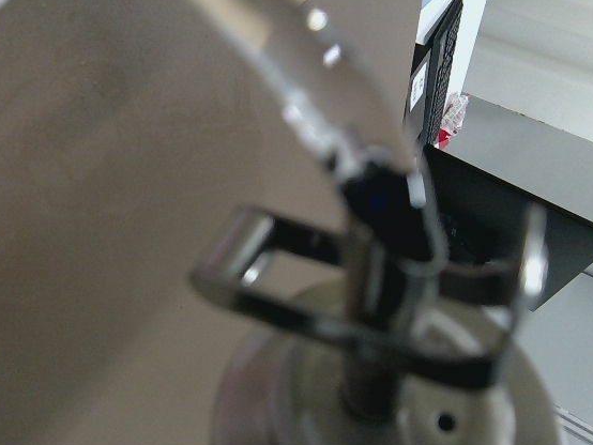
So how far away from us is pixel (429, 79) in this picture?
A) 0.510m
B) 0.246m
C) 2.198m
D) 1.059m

D) 1.059m

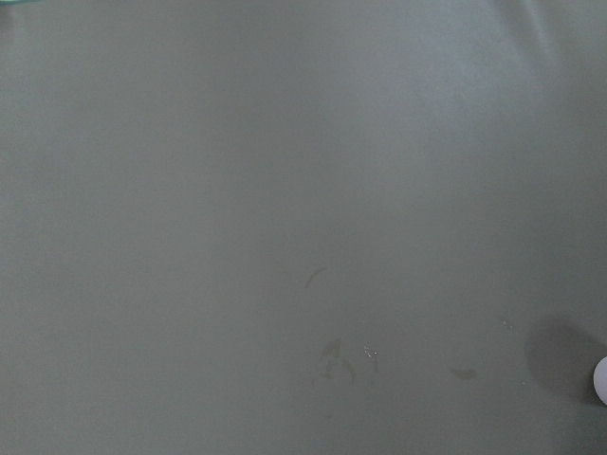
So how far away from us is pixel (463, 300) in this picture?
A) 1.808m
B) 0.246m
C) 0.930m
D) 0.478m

D) 0.478m

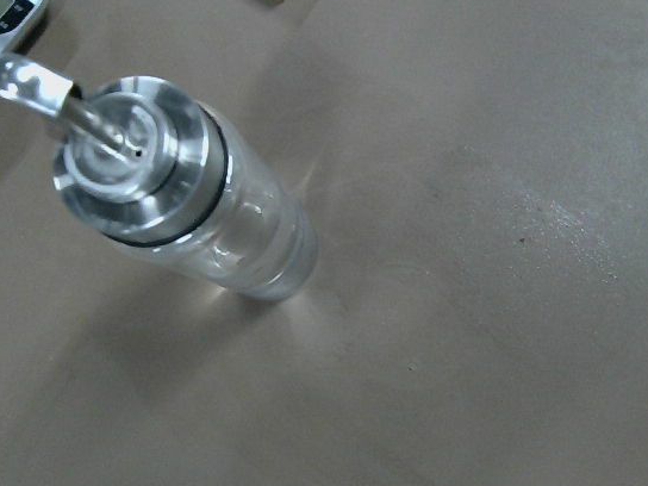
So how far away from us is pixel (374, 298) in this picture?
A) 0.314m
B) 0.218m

A) 0.314m

